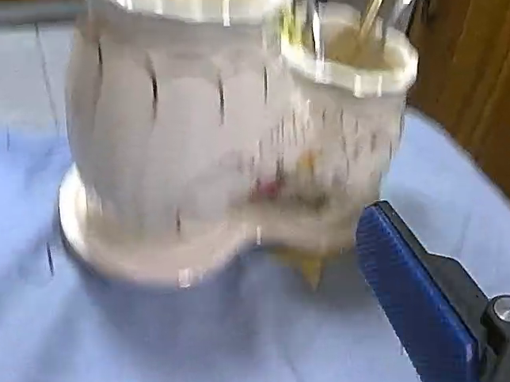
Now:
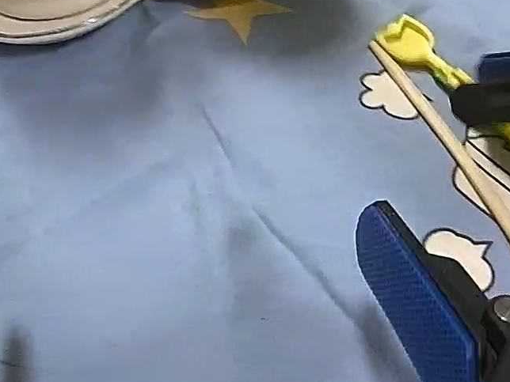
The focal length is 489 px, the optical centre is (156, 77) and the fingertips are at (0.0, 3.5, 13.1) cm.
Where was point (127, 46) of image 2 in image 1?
[220, 289]
